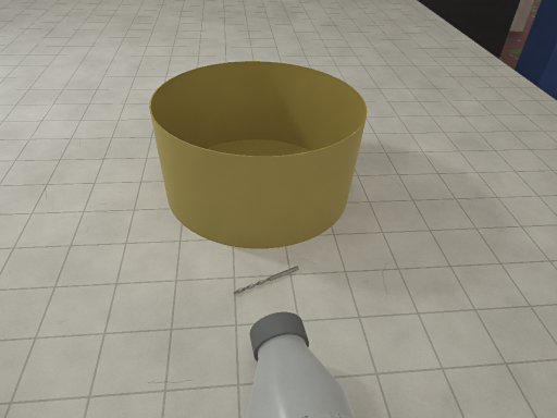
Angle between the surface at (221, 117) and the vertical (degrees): 2°
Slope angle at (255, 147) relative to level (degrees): 0°
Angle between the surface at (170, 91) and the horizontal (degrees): 88°
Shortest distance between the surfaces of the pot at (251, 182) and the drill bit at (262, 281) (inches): 1 in
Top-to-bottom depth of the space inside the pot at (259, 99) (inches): 3 in
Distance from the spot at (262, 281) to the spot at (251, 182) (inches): 3 in
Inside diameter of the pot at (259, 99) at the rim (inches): 6 in
